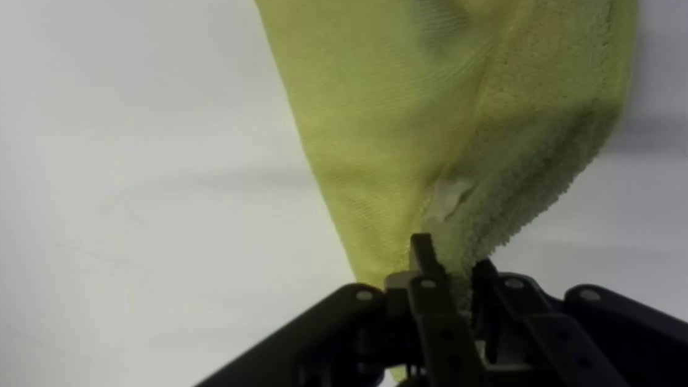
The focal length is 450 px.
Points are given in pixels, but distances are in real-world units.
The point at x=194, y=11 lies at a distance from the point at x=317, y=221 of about 11.3 cm.
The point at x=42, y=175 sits 25.6 cm from the camera.
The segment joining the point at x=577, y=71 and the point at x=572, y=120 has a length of 1.8 cm.
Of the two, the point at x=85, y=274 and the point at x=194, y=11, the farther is the point at x=85, y=274.
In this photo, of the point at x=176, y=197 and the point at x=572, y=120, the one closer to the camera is the point at x=572, y=120.
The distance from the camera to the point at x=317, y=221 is 23.2 cm.
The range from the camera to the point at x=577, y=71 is 16.9 cm.
